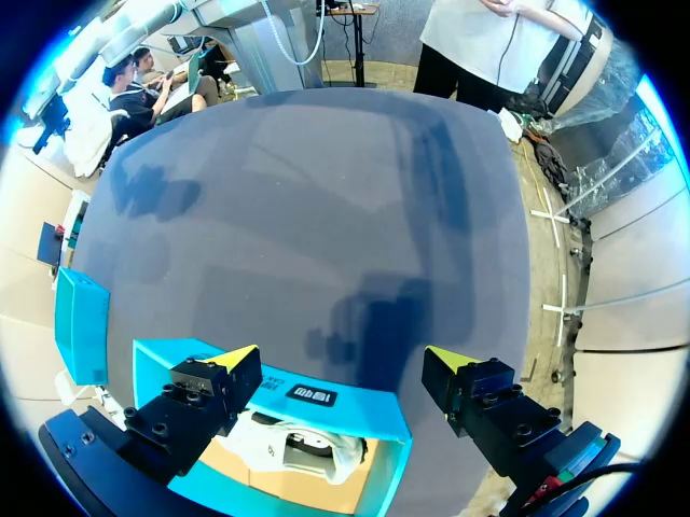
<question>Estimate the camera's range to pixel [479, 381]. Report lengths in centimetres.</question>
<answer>6.3</answer>
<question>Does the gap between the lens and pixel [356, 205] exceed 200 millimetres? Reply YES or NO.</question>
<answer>YES</answer>
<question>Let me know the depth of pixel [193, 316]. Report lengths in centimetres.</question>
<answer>35.3</answer>
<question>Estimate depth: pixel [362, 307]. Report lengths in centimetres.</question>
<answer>33.1</answer>
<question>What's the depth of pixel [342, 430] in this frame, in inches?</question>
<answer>6.6</answer>
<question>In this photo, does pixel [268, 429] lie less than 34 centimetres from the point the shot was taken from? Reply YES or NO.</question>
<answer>YES</answer>
